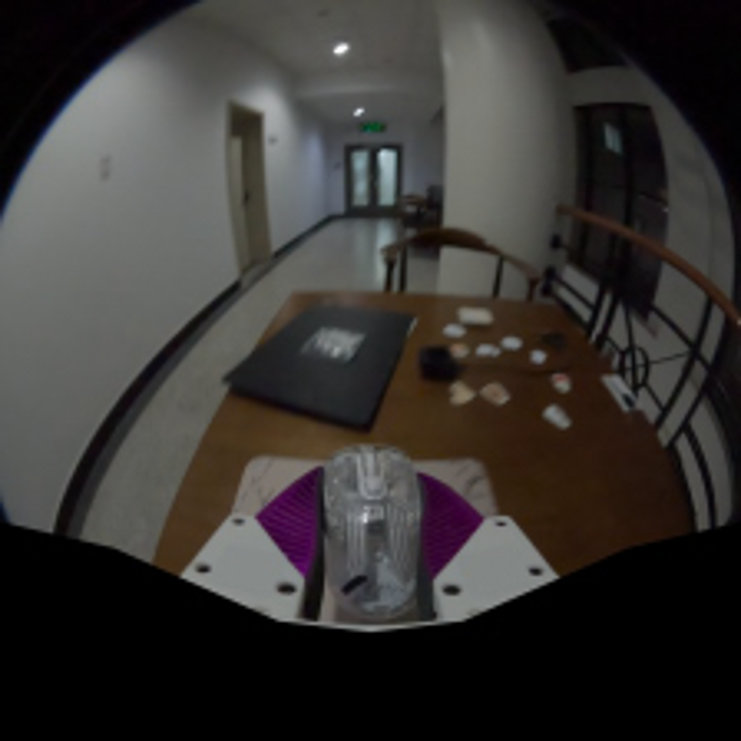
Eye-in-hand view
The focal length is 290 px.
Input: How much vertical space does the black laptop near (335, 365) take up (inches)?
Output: 0.6 inches.
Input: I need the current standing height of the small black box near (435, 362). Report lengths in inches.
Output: 1.3 inches.
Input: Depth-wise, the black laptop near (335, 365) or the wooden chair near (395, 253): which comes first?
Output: The black laptop.
